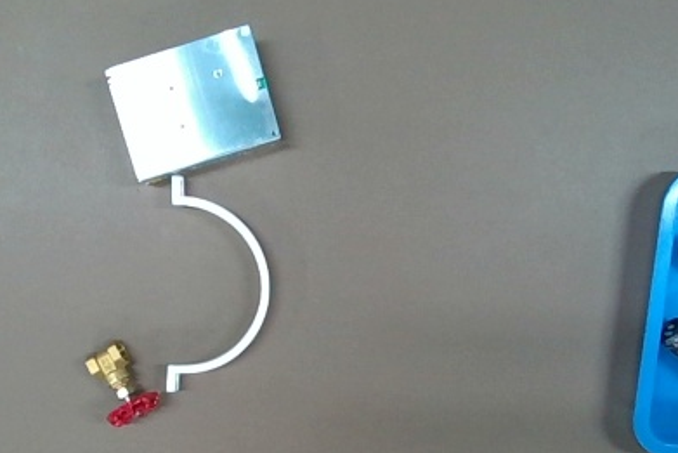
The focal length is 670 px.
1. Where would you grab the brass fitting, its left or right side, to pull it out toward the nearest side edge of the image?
left
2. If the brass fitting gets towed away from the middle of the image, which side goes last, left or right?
right
